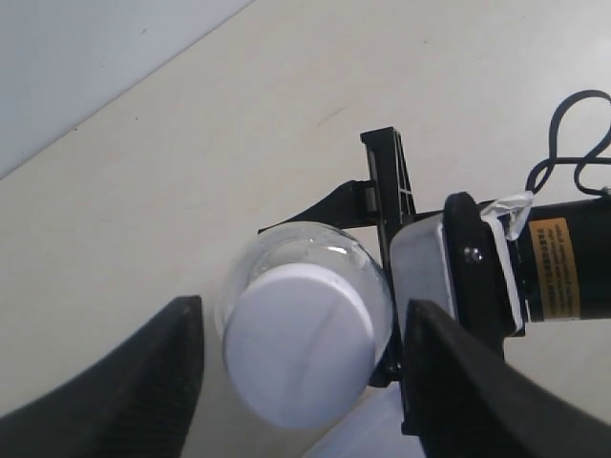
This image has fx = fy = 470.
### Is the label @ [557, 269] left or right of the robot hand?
right

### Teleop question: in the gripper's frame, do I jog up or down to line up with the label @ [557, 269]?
down

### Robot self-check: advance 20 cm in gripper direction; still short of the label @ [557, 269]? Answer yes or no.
no

